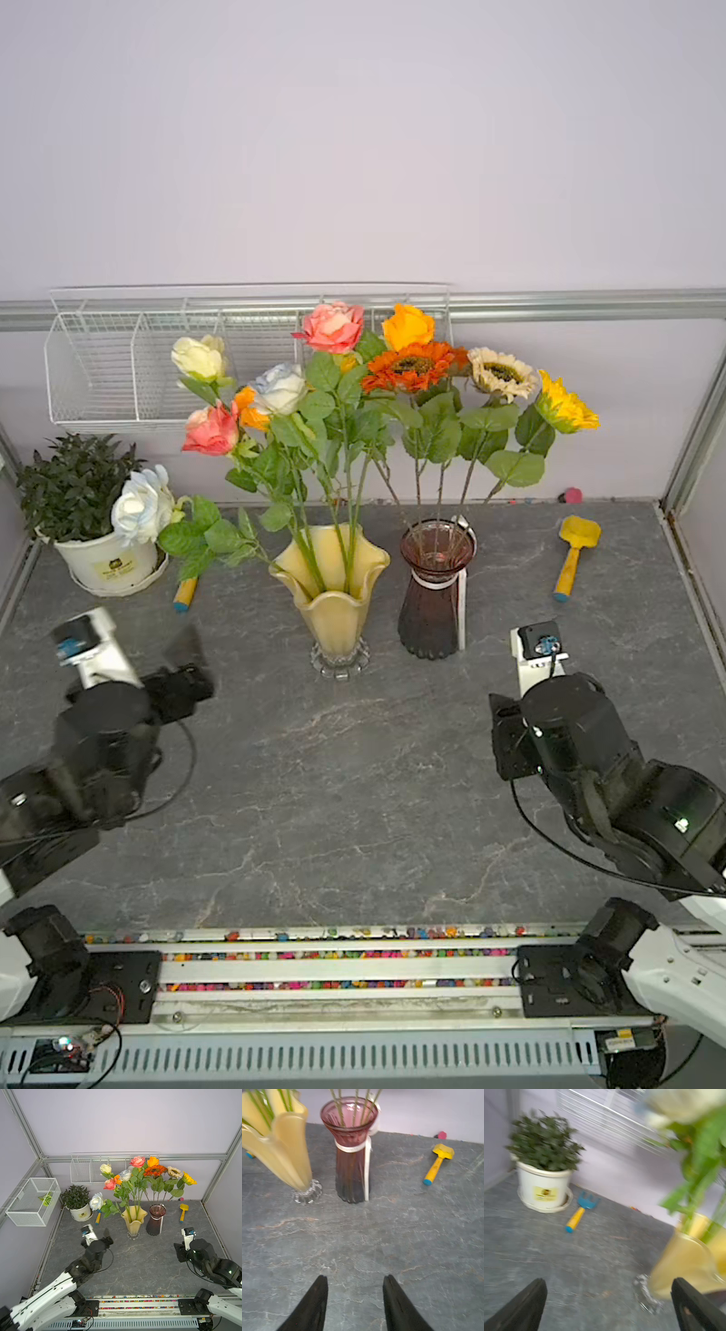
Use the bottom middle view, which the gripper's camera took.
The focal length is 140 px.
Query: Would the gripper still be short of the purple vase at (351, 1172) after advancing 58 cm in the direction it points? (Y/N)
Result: N
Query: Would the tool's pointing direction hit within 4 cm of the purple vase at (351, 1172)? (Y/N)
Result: Y
